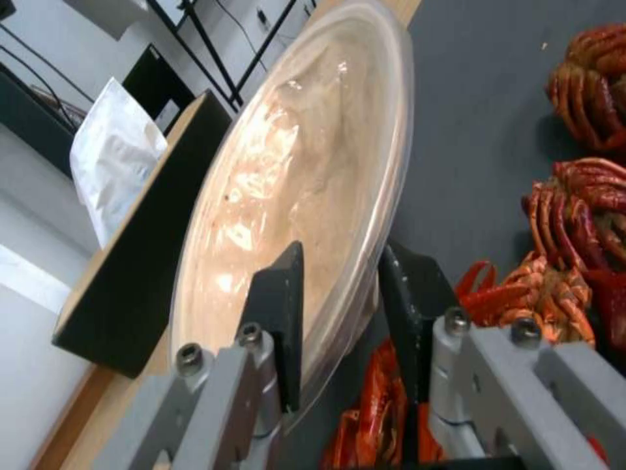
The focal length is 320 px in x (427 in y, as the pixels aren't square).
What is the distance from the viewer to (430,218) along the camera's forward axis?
175 millimetres

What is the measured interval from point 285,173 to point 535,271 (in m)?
0.14

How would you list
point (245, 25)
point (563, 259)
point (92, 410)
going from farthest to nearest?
point (245, 25) → point (92, 410) → point (563, 259)

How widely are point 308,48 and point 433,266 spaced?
143 millimetres

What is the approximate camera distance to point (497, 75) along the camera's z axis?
7.41 inches

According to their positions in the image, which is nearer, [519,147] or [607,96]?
[607,96]

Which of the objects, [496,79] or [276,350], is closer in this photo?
[276,350]

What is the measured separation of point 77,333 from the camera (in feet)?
0.85

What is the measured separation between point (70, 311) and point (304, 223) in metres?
0.23

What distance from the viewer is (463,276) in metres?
0.15

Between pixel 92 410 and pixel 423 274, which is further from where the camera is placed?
pixel 92 410

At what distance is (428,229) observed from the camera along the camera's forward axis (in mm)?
173

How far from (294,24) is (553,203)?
9.028ft

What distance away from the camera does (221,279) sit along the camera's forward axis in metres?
0.18

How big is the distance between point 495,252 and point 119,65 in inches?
91.45

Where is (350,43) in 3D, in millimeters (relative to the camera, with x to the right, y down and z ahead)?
(21, -80, 174)

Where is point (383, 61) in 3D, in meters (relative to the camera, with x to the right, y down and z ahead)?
(0.032, -0.060, 0.144)

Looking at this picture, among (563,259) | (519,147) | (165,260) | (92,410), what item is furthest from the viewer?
(92,410)

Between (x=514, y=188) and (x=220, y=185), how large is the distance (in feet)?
0.55

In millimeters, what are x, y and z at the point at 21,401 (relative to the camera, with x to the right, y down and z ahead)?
(-280, 118, 302)

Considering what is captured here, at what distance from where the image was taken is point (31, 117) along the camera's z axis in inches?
16.13

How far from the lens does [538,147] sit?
15.2 cm

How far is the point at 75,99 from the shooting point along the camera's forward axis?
1820mm
